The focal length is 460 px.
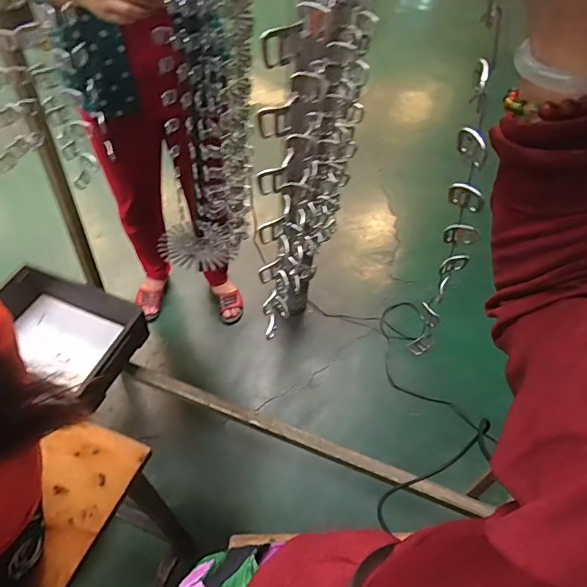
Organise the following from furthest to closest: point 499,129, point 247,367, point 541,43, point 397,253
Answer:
point 397,253 → point 247,367 → point 499,129 → point 541,43

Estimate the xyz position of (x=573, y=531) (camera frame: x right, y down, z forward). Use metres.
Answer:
(0.114, 0.097, 0.184)

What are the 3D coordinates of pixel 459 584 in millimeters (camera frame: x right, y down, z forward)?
(83, 146, 228)

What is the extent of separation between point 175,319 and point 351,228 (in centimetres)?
85.2

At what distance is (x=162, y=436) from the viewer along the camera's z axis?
1.379 m

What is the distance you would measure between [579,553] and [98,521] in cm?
62.9

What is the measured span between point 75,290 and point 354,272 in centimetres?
103.8

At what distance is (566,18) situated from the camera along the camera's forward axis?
0.794ft

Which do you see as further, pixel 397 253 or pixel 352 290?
pixel 397 253

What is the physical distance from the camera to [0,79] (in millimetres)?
718

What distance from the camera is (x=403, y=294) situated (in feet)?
5.859

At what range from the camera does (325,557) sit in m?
0.441

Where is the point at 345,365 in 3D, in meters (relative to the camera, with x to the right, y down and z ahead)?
(0.182, 0.251, 1.609)

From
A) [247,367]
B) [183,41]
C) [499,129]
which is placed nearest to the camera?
[499,129]

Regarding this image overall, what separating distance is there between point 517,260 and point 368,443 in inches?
51.07

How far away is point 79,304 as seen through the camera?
1196mm

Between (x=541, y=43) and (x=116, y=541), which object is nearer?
(x=541, y=43)

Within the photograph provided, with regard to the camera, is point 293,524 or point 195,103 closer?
point 195,103

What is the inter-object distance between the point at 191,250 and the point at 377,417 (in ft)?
2.707

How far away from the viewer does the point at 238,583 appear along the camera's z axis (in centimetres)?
46.2

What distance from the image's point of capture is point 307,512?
4.365 ft

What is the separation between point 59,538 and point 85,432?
5.74 inches

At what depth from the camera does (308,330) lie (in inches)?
65.61
